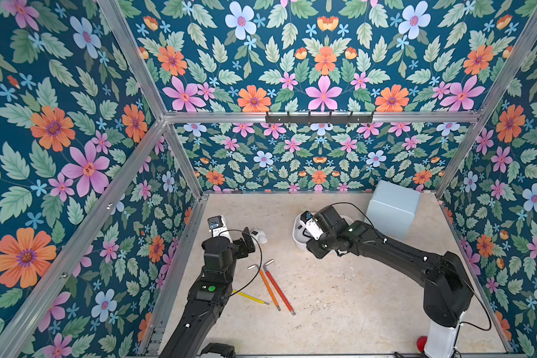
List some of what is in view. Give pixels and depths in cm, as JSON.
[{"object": "red hex key", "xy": [265, 266], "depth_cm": 97.7}, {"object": "small white figurine", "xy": [261, 237], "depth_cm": 101.8}, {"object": "yellow hex key", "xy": [251, 298], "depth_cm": 89.8}, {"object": "orange hex key", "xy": [268, 285], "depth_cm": 92.7}, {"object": "black hook rail", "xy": [289, 119], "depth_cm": 94.0}]
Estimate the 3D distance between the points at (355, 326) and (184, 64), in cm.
102.9
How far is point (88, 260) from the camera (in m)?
0.662
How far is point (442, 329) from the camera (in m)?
0.546
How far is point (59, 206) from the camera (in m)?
0.583
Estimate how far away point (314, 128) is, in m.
1.007
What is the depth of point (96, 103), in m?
0.678
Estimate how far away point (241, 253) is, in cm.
72.4
